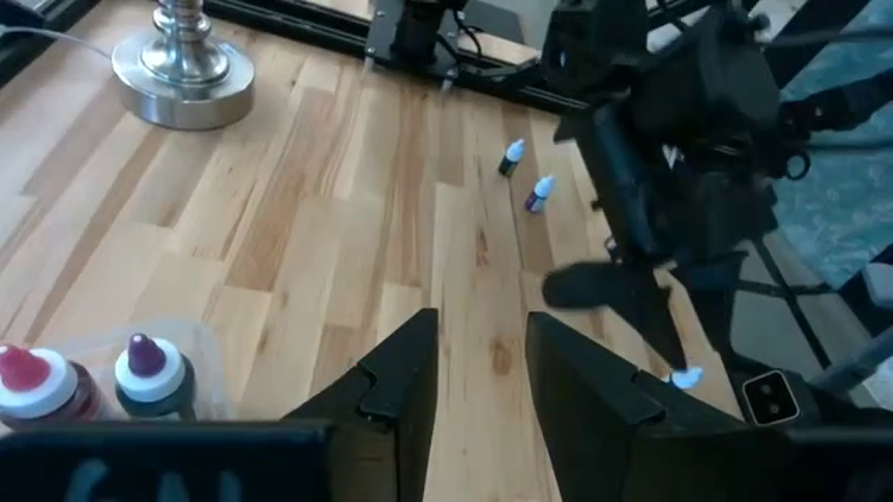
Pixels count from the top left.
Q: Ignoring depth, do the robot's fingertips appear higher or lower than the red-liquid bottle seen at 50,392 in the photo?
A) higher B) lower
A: A) higher
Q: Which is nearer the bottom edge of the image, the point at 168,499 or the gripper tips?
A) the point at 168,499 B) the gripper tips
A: A) the point at 168,499
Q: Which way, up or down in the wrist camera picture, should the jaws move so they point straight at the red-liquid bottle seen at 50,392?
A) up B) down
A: B) down
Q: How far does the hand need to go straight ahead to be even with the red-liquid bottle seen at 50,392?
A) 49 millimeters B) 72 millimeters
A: B) 72 millimeters
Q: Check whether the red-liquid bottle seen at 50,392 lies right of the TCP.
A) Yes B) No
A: B) No
